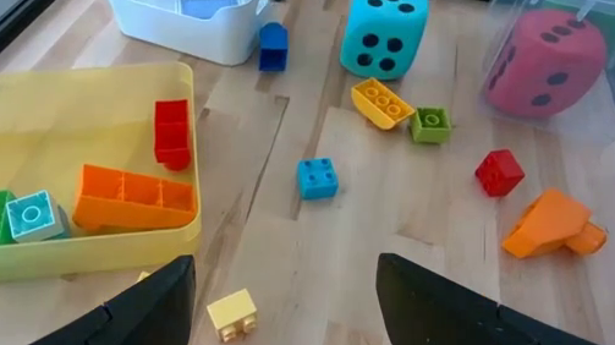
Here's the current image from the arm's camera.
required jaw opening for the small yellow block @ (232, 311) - 0.031 meters
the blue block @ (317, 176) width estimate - 0.035 meters
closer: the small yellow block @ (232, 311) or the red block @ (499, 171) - the small yellow block
